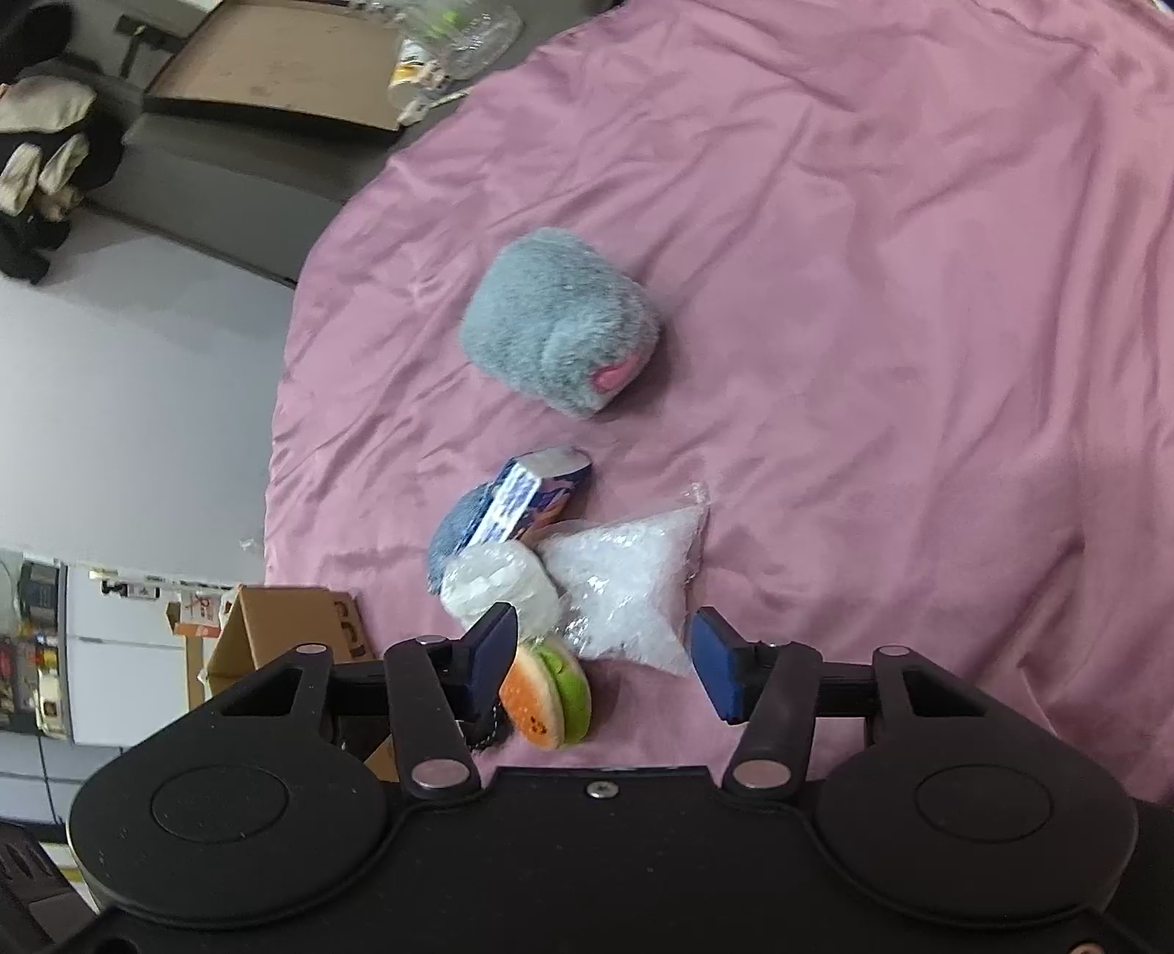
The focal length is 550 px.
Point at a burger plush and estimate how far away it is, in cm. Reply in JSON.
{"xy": [547, 693], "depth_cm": 20.8}
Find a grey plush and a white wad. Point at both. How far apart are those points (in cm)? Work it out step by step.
Grey plush: at (561, 330), depth ≈ 20.2 cm
White wad: at (499, 583), depth ≈ 20.3 cm
Gap in the image plane ≈ 9.8 cm
Depth gap = 20.3 - 20.2 = 0.1 cm
Distance = √(gap in the image plane² + depth gap²) = √(9.8² + 0.1²) = 9.8 cm
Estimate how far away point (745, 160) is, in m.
0.228
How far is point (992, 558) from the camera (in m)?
0.146
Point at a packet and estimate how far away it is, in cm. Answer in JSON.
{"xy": [532, 495], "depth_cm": 21.6}
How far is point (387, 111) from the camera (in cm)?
58.2
